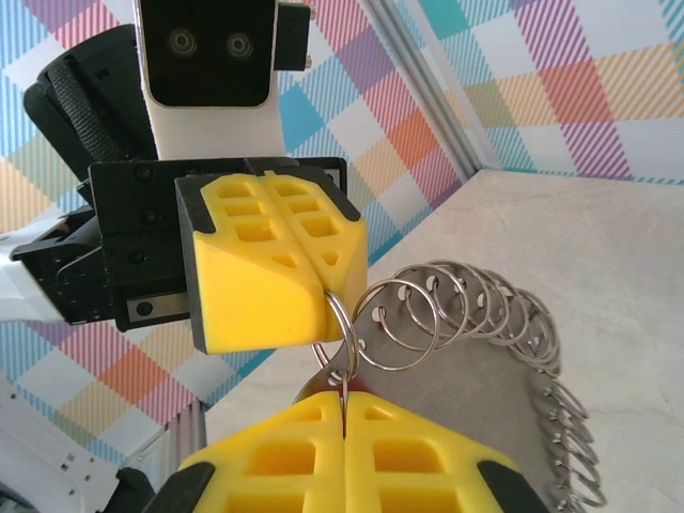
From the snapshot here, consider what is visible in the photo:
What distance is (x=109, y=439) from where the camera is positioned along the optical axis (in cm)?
77.9

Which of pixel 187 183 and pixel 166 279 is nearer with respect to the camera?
pixel 187 183

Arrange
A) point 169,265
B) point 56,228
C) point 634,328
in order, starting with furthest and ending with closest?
1. point 634,328
2. point 56,228
3. point 169,265

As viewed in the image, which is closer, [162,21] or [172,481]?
[172,481]

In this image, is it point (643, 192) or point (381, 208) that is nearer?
point (643, 192)

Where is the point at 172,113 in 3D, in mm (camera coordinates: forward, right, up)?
(146, -57, 50)

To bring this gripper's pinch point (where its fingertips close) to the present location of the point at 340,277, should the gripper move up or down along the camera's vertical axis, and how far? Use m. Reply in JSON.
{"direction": "up", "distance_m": 0.030}

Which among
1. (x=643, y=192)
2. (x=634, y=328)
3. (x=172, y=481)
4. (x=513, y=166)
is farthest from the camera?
(x=513, y=166)

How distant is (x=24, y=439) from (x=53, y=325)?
1.133ft

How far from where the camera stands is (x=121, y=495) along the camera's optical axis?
486 mm

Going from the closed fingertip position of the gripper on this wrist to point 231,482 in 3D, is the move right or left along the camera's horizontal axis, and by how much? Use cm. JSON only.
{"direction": "left", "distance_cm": 1.7}

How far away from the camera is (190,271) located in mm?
124

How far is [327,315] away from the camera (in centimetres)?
9.9

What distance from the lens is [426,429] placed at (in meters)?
0.07

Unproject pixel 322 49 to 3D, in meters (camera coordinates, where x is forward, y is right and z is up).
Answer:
(0.737, -0.026, 0.367)

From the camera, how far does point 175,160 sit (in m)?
0.15

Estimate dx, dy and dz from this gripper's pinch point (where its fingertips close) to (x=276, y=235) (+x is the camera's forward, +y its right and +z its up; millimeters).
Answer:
(21, -18, 41)

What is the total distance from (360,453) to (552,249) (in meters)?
0.55

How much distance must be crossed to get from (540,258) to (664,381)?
8.72 inches

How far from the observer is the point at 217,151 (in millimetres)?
160

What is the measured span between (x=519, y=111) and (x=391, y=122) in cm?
23.9

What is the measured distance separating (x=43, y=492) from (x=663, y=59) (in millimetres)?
778

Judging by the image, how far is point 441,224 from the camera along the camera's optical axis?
2.495ft

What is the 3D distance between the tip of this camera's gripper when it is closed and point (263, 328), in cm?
2.9

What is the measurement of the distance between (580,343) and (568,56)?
0.36 meters

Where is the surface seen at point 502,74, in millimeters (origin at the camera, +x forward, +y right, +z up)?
(640, 255, 282)

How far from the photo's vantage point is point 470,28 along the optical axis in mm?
629
